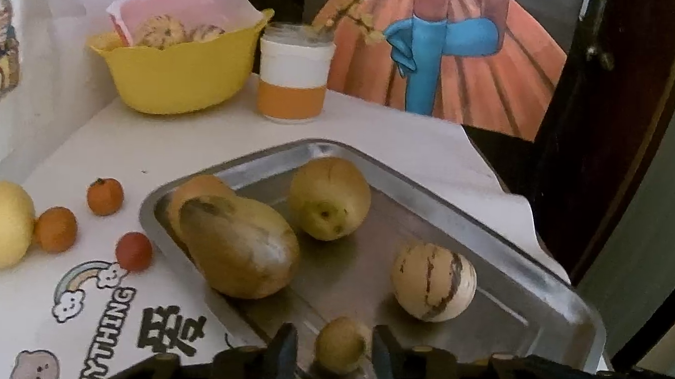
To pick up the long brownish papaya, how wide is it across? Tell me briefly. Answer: Looks like 5 centimetres.
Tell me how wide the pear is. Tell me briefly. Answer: Looks like 5 centimetres.
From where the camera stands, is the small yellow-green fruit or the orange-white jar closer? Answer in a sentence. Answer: That would be the small yellow-green fruit.
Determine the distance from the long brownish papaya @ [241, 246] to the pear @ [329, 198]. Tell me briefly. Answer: Around 8 centimetres, point to point.
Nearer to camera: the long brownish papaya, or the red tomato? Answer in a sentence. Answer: The nearer one is the long brownish papaya.
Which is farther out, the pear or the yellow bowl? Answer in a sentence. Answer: The yellow bowl lies farther out.
